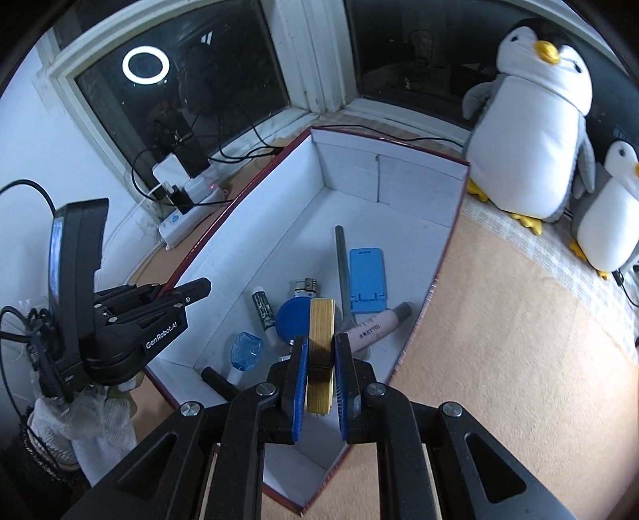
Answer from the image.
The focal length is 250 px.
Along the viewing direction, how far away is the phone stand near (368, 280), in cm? About 25.6 centimetres.
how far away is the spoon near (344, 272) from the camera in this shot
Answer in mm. About 267 millimetres.
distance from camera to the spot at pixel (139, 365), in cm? About 10.7 centimetres.
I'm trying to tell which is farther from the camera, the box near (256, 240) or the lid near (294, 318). The box.
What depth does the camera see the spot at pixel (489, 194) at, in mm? About 271 millimetres.
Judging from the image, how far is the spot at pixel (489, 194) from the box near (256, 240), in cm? About 31.7 centimetres.
